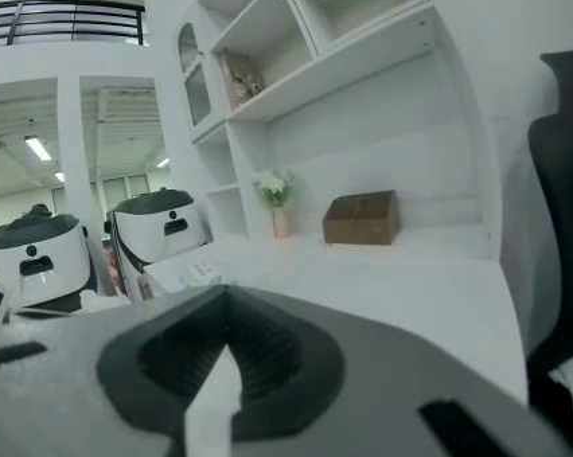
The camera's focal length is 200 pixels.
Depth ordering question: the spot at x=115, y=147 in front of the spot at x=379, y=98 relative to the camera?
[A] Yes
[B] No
B
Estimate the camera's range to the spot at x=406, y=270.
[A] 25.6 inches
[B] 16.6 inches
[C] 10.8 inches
B
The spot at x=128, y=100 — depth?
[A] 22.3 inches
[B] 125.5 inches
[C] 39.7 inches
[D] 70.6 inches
D
